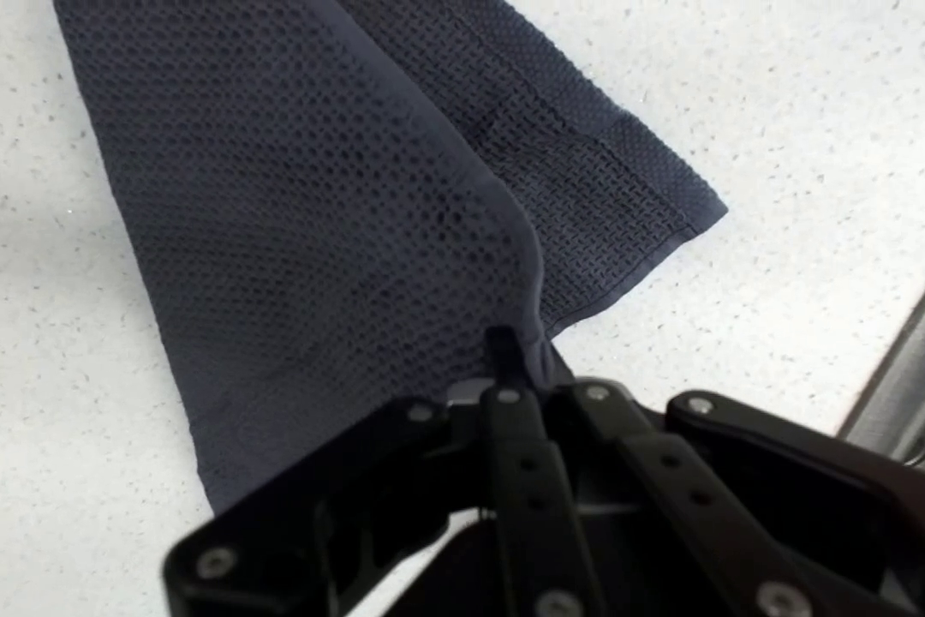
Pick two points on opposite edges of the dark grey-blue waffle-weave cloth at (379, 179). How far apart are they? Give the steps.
True span ≈ 21.8 cm
Opposite edges: (136, 255), (617, 106)
Span in the image = √((617 − 136)² + (255 − 106)²) = 504 px
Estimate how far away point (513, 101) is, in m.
0.262
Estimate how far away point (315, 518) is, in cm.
9.4
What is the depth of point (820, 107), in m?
0.266
